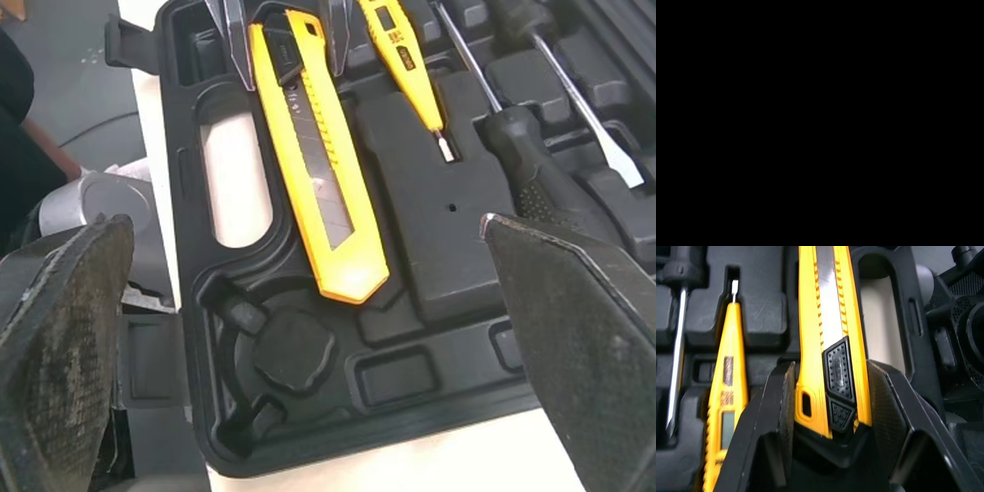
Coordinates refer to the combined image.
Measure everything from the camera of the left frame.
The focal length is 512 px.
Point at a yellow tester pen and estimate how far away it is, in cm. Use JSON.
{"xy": [394, 14], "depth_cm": 23.4}
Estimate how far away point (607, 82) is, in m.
0.19
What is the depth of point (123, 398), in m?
0.16
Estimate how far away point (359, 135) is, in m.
0.21
